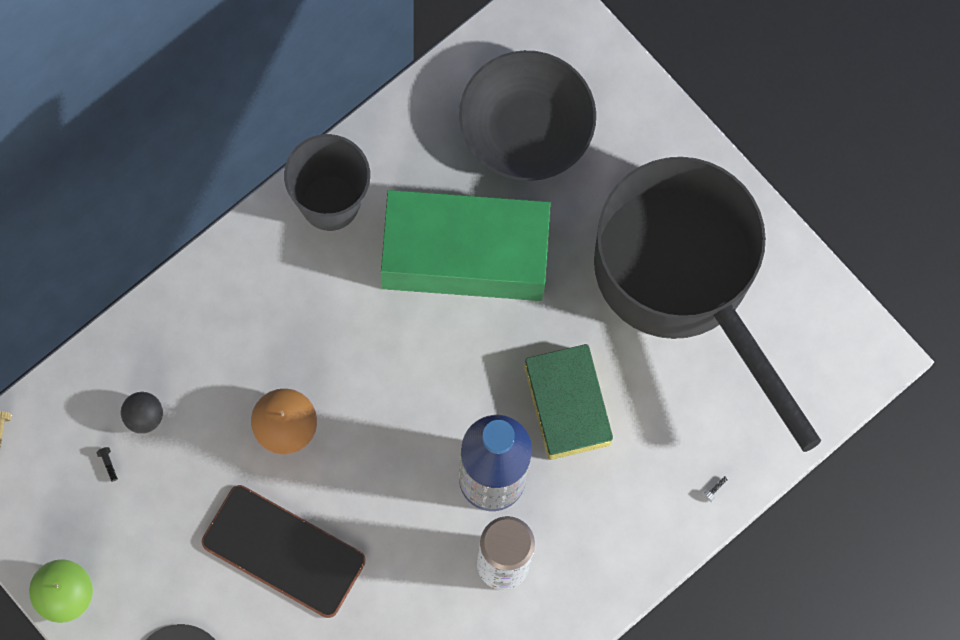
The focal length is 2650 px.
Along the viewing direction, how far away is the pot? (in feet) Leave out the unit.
9.0
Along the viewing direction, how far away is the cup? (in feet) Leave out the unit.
9.1
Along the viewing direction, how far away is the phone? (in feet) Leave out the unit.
8.7
